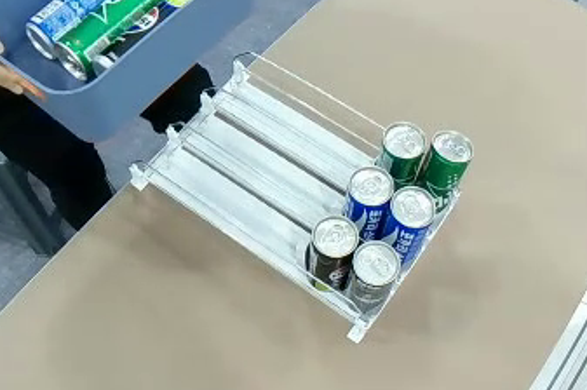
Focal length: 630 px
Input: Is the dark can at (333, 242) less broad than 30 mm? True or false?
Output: false
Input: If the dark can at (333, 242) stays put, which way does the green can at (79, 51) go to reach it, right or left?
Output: right
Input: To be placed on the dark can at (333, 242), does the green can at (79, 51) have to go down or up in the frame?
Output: down
